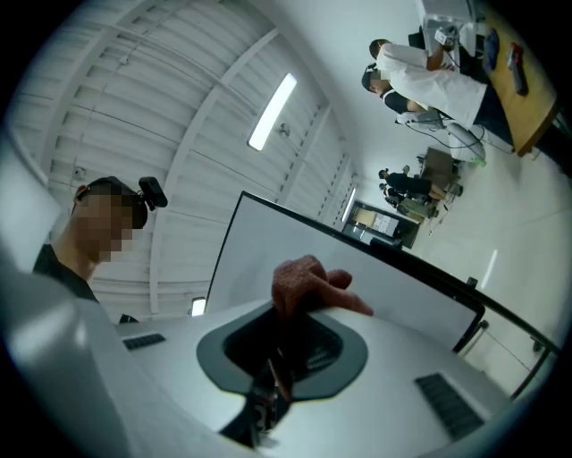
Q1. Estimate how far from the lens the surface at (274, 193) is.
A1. Around 2.36 metres.

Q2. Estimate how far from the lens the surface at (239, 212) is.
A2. Around 0.62 metres.

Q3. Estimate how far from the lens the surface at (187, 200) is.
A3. Around 1.39 metres.

